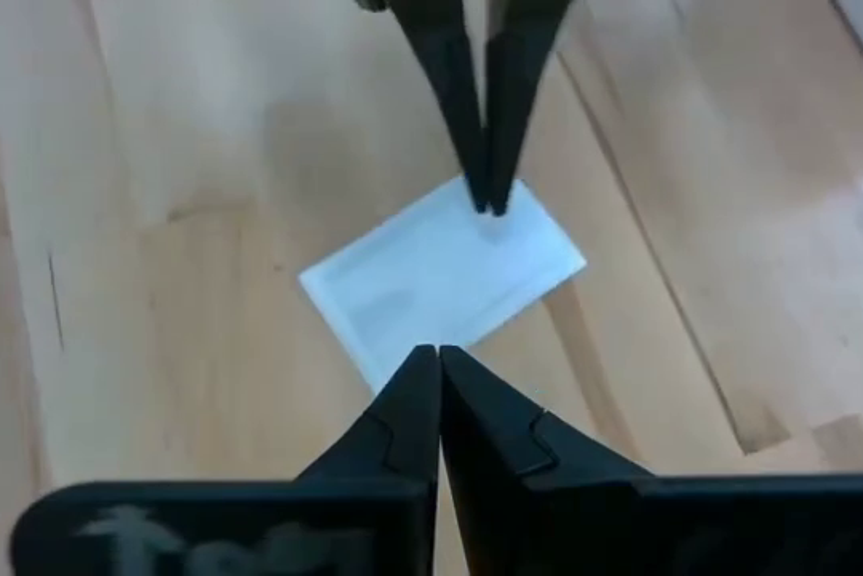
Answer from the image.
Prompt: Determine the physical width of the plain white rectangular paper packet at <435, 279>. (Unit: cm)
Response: 5.4 cm

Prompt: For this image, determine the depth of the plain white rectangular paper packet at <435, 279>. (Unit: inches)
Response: 7.4 in

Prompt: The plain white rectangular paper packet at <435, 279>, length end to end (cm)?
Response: 8.9 cm

